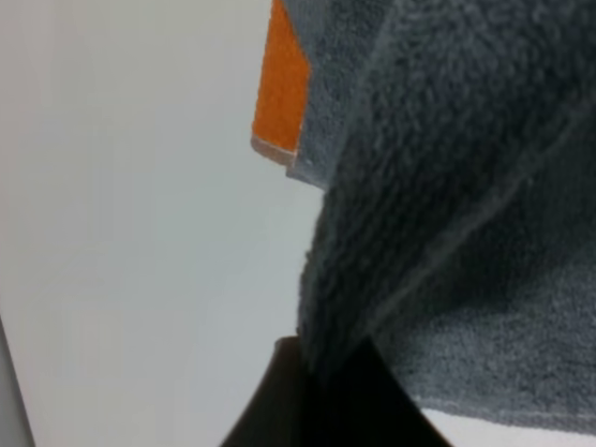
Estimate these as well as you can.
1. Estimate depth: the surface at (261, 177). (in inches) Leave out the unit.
7.1
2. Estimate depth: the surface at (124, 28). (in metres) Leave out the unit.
0.185
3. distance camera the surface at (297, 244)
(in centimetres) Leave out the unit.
18.2
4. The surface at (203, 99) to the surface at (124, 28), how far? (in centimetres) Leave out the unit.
3.2
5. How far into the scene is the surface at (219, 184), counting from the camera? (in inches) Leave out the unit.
7.4
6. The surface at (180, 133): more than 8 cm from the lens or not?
Yes
